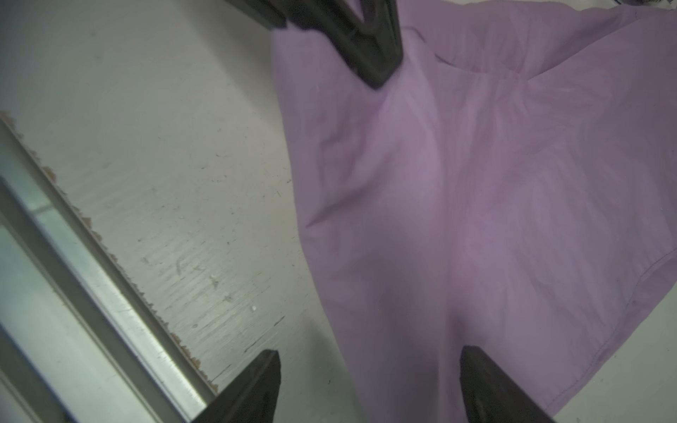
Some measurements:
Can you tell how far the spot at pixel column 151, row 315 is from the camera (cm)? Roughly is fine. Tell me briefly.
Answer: 12 cm from the camera.
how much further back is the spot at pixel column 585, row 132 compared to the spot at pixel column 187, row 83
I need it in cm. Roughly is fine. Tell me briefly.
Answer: by 5 cm
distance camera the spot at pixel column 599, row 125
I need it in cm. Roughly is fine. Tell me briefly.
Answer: 21 cm.
